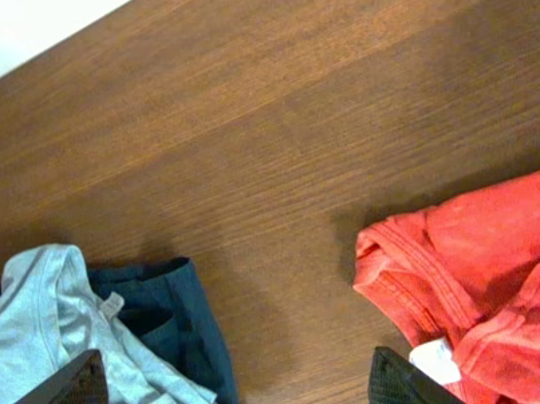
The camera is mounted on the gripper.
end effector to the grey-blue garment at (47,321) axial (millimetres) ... 206
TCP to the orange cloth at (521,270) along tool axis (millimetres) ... 196
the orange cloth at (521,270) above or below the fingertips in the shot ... above
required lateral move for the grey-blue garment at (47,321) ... left
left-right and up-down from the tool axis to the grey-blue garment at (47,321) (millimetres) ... left: 155 / down: 158
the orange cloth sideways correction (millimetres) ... right: 206
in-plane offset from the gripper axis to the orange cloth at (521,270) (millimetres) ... right: 206 / down: 102
